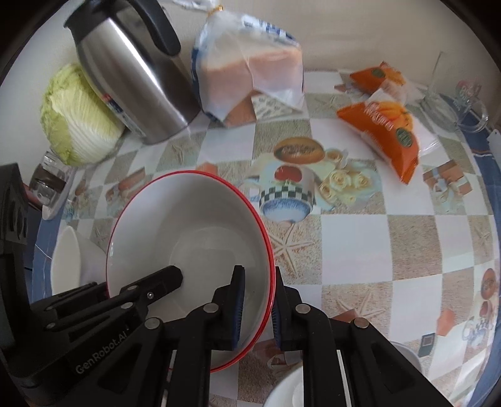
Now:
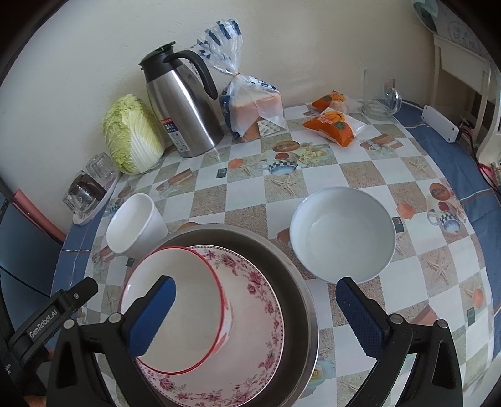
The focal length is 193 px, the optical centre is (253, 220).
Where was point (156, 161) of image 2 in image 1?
[111, 147]
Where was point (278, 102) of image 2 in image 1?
[295, 64]
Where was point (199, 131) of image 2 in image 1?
[158, 106]
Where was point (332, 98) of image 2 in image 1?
[385, 75]
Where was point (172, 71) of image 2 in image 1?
[110, 21]
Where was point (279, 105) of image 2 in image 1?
[297, 70]
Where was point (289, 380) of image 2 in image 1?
out of view
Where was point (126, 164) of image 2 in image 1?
[73, 157]
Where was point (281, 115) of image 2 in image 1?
[299, 89]
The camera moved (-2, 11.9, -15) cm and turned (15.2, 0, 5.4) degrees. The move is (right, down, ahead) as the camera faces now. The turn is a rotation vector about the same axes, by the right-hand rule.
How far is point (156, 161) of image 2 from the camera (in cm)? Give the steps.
In image 1: (111, 147)
Lens distortion: too large to triangulate
Depth ≈ 43.7 cm
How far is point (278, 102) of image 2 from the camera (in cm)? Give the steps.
In image 1: (295, 64)
Lens distortion: too large to triangulate
Depth ≈ 32.5 cm
